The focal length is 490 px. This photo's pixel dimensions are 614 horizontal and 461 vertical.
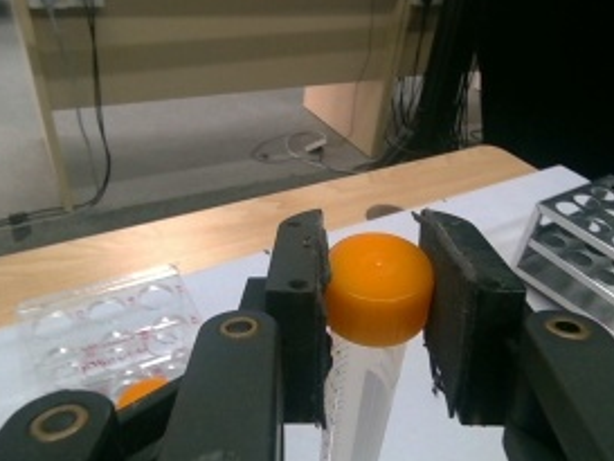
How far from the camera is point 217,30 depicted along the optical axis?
1424mm

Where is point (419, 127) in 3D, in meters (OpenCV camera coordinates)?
(0.359, -0.328, 1.553)

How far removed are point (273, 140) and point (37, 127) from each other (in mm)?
924

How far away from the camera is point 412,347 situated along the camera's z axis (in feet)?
1.08

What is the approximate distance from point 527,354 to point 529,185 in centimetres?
51.5

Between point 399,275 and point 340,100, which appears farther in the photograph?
point 340,100

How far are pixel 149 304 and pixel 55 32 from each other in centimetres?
125.1

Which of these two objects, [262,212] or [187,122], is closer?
[262,212]

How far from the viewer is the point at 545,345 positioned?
0.215 ft

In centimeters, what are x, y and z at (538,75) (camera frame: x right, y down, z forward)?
(60.5, -40.4, 126.2)

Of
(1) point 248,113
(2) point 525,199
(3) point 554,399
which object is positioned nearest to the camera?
(3) point 554,399

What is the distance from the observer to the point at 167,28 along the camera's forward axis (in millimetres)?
1357

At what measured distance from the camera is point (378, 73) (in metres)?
1.76

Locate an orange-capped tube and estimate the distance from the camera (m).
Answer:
[378, 288], 0.093 m

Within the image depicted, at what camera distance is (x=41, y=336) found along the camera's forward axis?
0.733ft

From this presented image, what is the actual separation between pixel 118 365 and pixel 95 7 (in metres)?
1.28

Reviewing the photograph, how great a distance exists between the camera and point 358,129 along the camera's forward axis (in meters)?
2.02

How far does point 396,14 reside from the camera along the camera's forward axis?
1.67 meters
